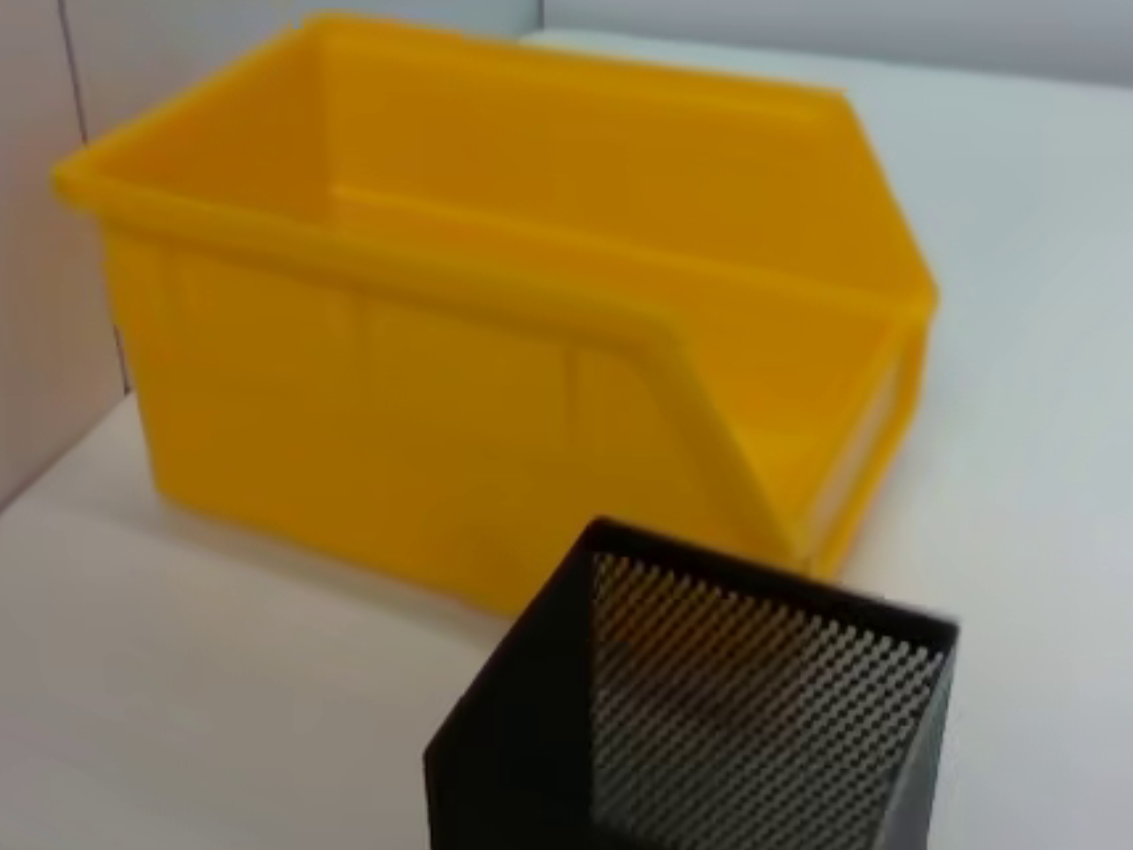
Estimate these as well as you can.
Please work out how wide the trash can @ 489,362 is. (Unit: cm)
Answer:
I'd put it at 17.4 centimetres.
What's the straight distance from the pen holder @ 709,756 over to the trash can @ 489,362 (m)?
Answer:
Estimated: 0.117 metres.
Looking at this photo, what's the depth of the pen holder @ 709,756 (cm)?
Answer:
The depth is 33.5 centimetres.
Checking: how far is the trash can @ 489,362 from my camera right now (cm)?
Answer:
I'd estimate 40.9 centimetres.
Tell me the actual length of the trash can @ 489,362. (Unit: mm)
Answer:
I'd guess 244 millimetres.
